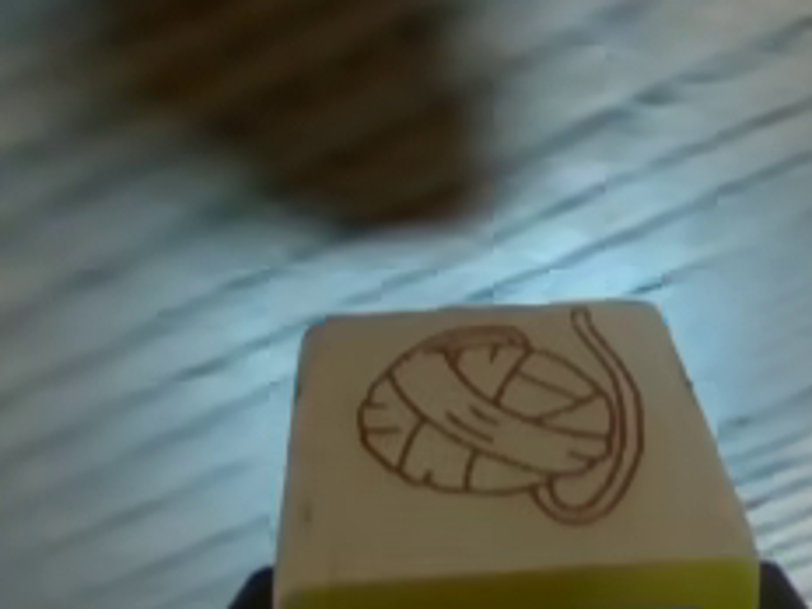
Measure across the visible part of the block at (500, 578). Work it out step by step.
Actual span ≈ 2.9 cm
Endpoints: (278, 581), (754, 576)
Apparent span = sqrt((754 - 278)^2 + (581 - 576)^2) = 476 px
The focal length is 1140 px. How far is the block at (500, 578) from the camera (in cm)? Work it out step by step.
Distance from the camera = focal length * actual span / apparent span = 1140 * 2.9 / 476 = 6.9 cm
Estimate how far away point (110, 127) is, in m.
0.116
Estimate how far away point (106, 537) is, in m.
0.137
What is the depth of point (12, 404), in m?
0.128
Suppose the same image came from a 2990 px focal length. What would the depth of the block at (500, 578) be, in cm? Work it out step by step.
Distance from the camera = focal length * actual span / apparent span = 2990 * 2.9 / 476 = 18.2 cm
